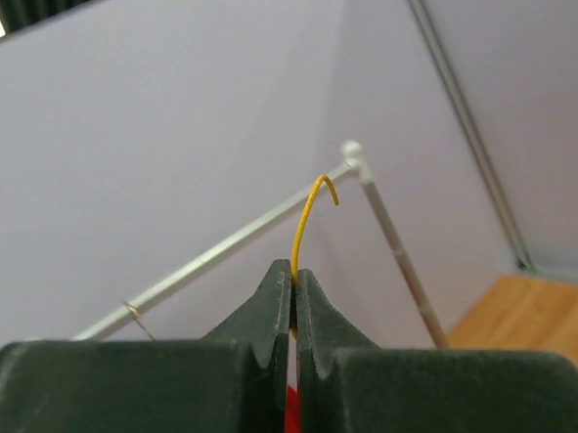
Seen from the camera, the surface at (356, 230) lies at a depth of 0.87 meters.
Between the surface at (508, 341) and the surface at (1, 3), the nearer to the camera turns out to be the surface at (508, 341).
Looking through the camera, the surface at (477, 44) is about 0.86 meters away.
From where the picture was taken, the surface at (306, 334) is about 0.09 meters away.
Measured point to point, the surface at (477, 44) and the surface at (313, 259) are 0.56 meters apart.
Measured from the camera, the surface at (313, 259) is 0.83 meters away.
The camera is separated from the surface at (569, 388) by 0.03 meters.
